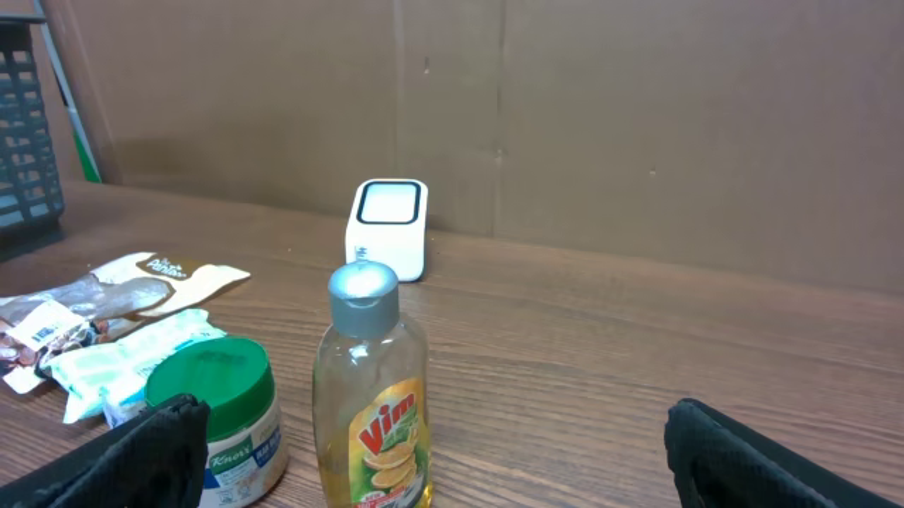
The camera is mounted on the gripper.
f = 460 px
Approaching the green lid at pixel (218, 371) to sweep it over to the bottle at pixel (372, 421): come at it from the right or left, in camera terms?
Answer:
left
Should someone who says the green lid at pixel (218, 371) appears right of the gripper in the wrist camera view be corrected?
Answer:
yes
